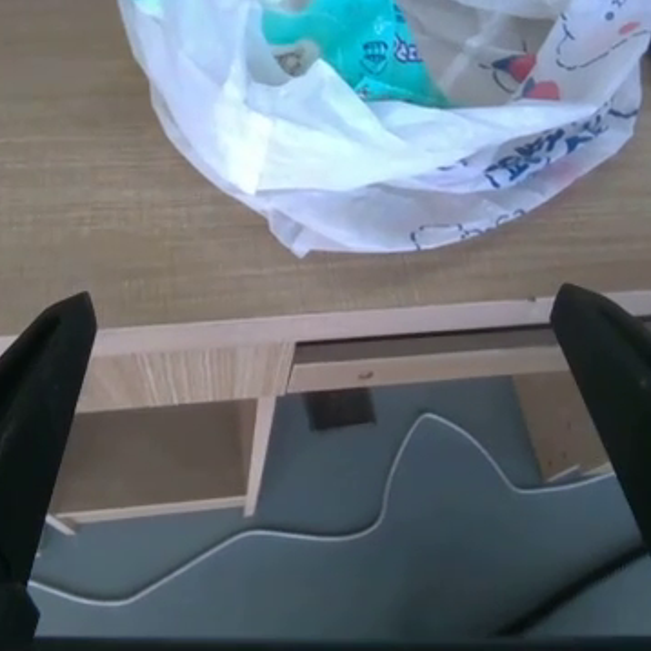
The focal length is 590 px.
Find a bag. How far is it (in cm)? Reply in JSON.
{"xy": [411, 124], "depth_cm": 26.3}
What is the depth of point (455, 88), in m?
0.381
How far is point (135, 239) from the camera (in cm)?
30.6
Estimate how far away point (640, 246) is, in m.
0.332
